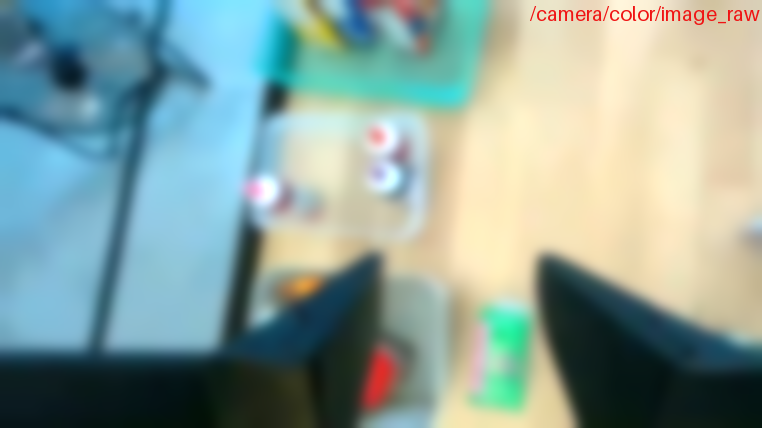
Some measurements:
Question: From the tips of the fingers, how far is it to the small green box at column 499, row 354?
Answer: around 22.8 centimetres

